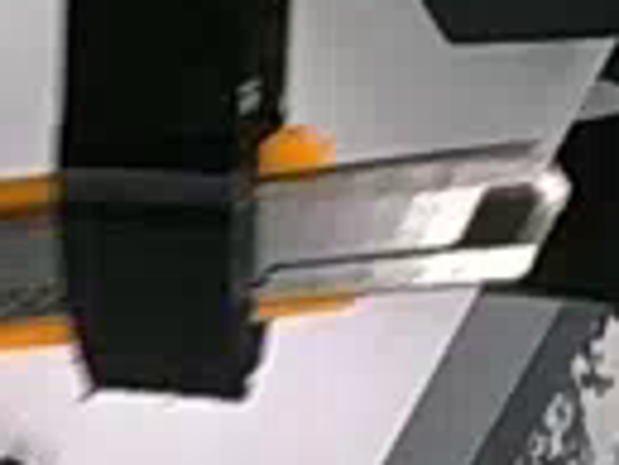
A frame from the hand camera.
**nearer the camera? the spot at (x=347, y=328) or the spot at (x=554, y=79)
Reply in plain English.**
Pretty sure it's the spot at (x=347, y=328).

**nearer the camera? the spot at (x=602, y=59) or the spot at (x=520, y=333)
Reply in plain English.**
Pretty sure it's the spot at (x=602, y=59).

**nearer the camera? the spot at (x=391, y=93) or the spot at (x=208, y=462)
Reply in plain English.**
Pretty sure it's the spot at (x=208, y=462).

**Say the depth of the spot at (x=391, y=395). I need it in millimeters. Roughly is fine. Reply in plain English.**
About 562 mm.

